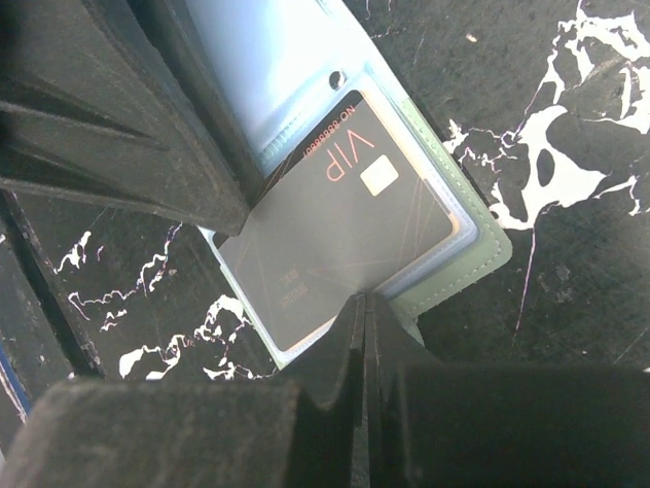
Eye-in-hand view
<question>Check whether the black VIP credit card @ column 348, row 219 sits less than 0.01 m away from the jaw tips. Return a boolean.</question>
<answer>False</answer>
